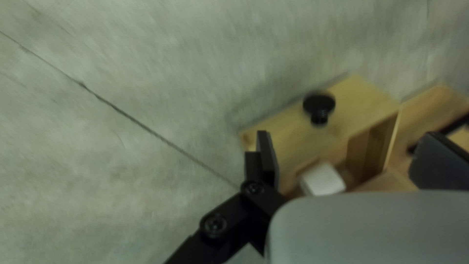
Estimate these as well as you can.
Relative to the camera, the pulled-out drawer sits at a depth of 26.9 centimeters.
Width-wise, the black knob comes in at 2.8 centimeters.
